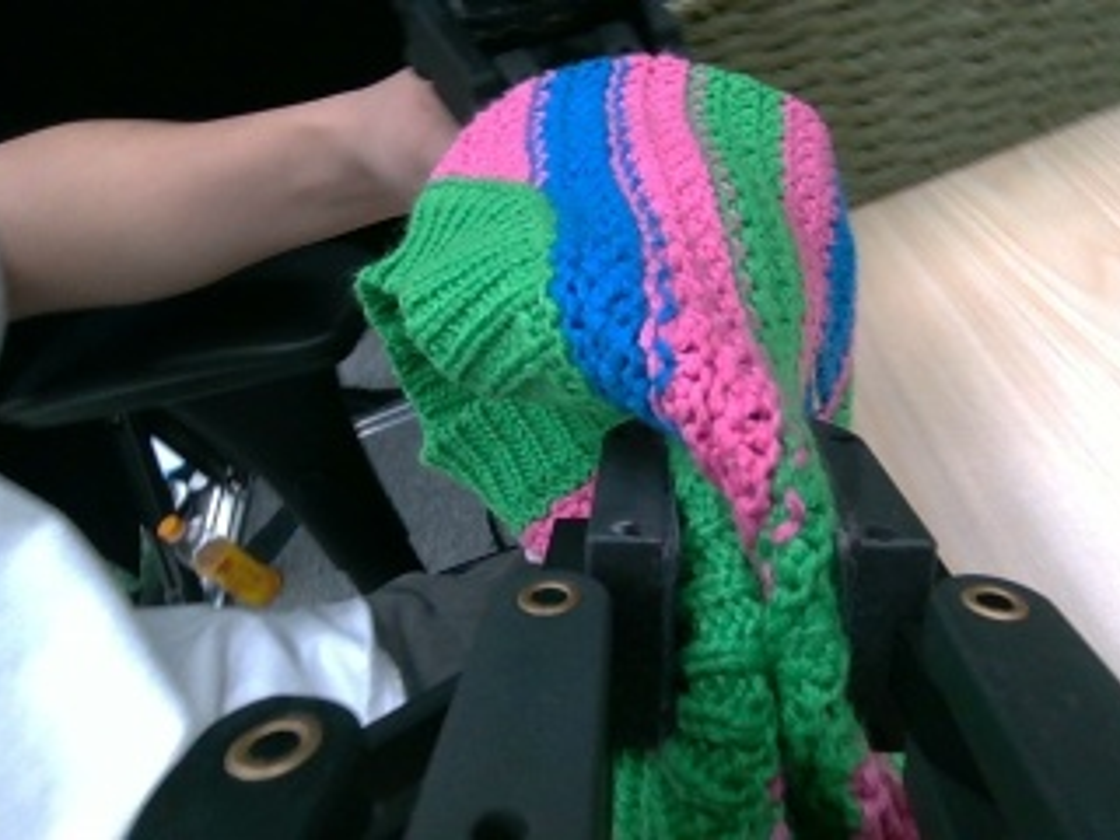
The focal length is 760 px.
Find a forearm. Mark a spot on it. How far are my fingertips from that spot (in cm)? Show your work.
Where the fingertips would meet: at (710, 464), depth ≈ 11.2 cm
Forearm: at (173, 166), depth ≈ 34.0 cm
Ahead = object depth − fingertip depth = 34.0 − 11.2 = 22.8 cm
Right of the fingertips ≈ -22.4 cm
Down from the fingertips ≈ -12.1 cm
Distance = √(ahead² + right² + down²) = √(22.8² + (-22.4)² + (-12.1)²) = 34.2 cm
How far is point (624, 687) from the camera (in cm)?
8.2
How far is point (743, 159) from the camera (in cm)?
12.5
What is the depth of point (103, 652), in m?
0.31
